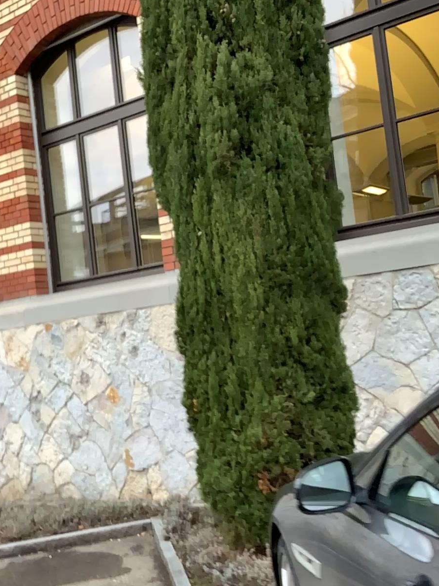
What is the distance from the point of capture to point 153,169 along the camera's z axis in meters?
4.73

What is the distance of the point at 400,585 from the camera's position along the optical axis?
1846mm

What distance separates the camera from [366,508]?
2283 millimetres

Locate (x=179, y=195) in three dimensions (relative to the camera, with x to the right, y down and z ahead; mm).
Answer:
(-240, -581, 4647)

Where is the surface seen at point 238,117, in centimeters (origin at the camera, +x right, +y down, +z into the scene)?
(10, -100, 446)

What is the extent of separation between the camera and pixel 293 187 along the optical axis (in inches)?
175

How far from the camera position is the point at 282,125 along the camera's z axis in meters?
4.50

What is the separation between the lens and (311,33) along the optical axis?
4.68 m

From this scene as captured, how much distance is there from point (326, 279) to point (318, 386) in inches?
23.6

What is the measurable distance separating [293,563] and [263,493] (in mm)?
1495

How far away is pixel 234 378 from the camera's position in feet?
14.7

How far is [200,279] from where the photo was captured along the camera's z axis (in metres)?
4.61

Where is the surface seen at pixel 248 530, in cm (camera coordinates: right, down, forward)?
(17, 135, 454)

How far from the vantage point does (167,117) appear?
4.66m
